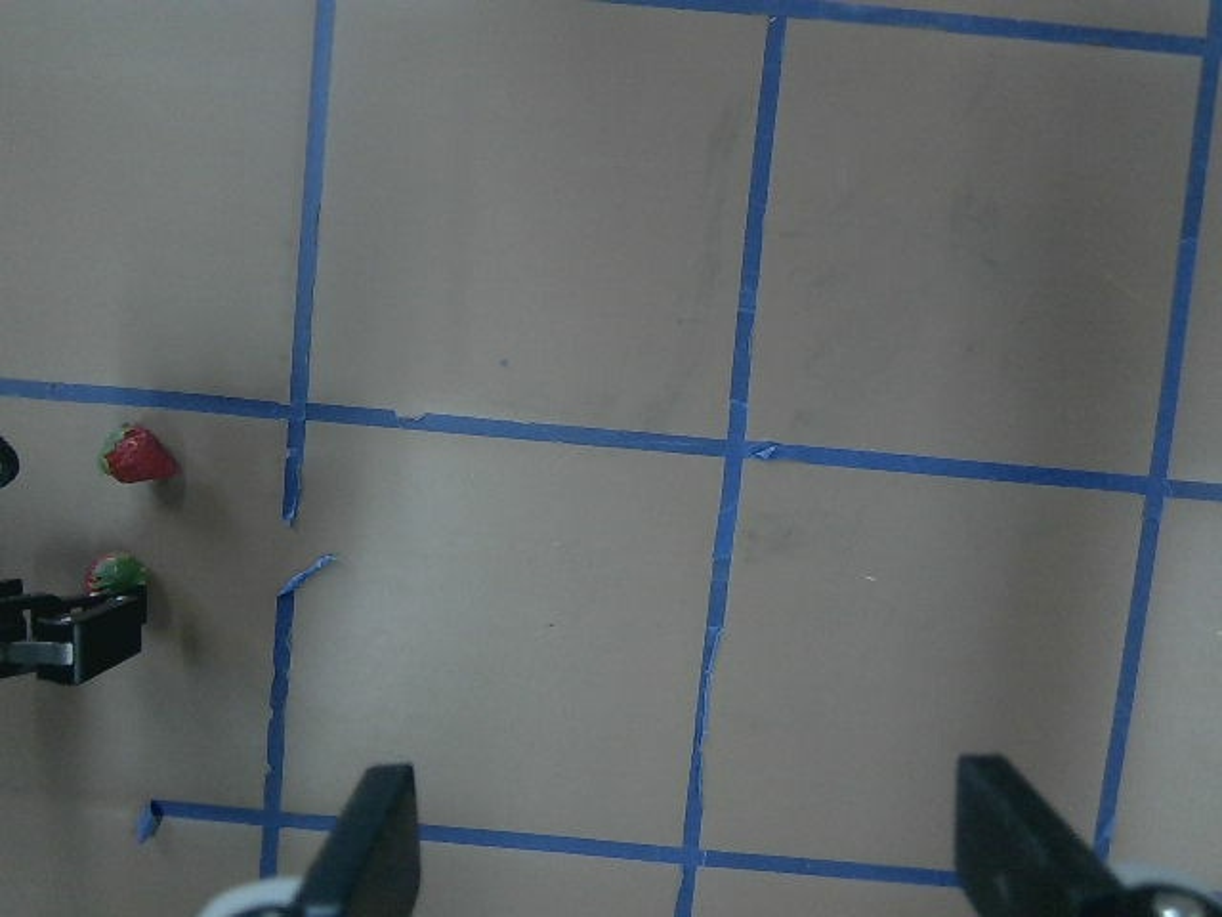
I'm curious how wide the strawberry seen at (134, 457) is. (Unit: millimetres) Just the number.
31

